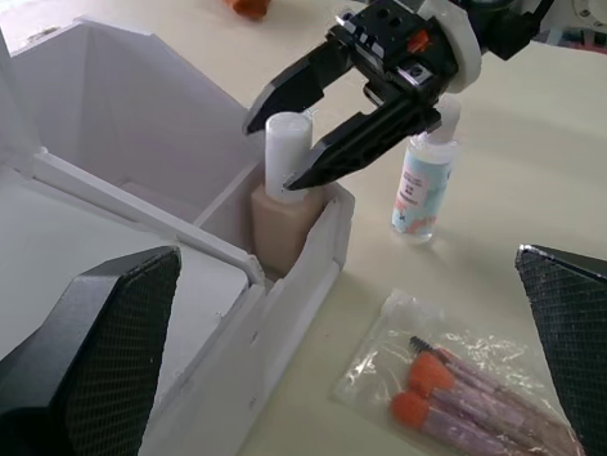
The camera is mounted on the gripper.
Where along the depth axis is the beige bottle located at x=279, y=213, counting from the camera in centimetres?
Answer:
around 27.5 centimeters
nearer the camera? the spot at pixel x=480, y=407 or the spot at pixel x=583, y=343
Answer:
the spot at pixel x=583, y=343
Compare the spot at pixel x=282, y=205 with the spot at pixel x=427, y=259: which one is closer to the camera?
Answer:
the spot at pixel x=282, y=205
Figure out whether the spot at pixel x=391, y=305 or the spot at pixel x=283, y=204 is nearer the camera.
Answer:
the spot at pixel x=283, y=204
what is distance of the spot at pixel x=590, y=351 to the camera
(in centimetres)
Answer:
around 7.7 centimeters
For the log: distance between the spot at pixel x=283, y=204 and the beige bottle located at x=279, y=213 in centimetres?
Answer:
around 0.5 centimeters
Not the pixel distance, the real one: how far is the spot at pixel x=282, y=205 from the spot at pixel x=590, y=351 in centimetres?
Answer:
around 20.7 centimeters
